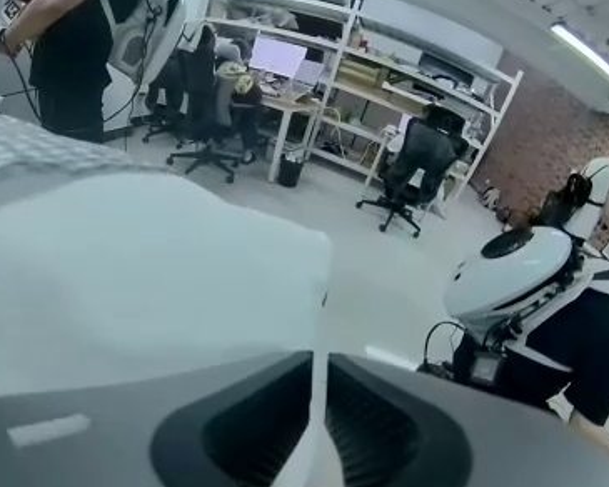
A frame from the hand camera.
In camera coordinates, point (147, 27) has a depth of 0.82 meters.
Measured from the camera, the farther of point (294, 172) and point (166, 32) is point (294, 172).
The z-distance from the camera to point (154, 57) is 0.93 meters.
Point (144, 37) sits 0.84 meters from the camera.
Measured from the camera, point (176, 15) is 0.90 meters away.
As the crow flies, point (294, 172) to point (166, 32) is 1.67 meters.
